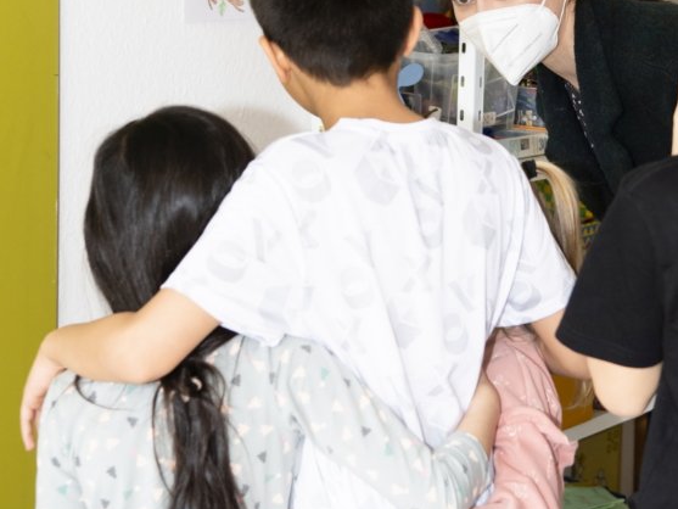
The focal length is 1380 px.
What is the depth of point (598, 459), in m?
2.840
